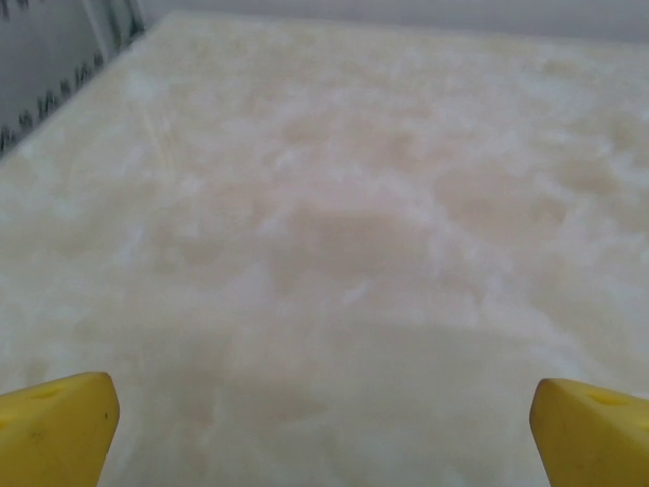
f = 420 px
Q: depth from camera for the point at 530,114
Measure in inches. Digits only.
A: 11.5
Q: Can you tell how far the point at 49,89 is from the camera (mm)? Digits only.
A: 376
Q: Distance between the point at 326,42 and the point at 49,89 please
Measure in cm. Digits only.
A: 25.7
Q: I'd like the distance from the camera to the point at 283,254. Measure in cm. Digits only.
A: 20.5
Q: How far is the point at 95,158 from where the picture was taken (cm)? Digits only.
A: 25.7
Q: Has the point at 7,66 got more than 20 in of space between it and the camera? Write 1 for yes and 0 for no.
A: 0
